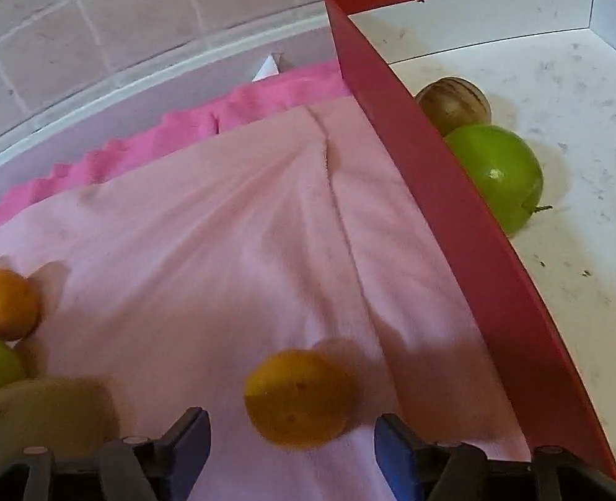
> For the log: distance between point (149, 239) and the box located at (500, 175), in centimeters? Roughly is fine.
18
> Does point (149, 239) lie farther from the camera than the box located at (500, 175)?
yep
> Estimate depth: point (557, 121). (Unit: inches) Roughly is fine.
10
